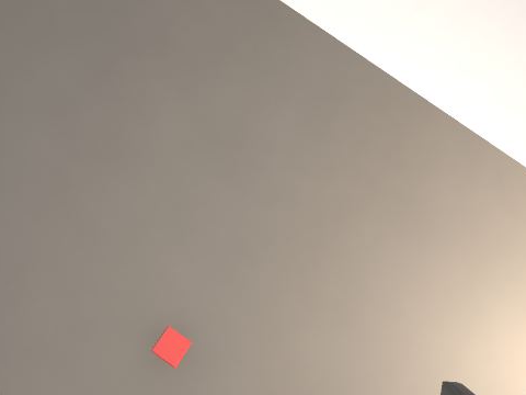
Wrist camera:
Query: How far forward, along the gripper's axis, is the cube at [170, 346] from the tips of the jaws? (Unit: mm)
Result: 200 millimeters more.
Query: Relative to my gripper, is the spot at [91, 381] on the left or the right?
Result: I'm going with left.
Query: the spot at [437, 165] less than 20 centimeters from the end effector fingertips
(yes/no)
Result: no
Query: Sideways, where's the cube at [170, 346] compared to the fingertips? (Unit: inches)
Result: Approximately 1.5 inches left.
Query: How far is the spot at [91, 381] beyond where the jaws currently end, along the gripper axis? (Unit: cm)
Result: Around 19.9 centimeters forward.
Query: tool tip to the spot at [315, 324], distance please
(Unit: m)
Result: Looks like 0.284 meters.
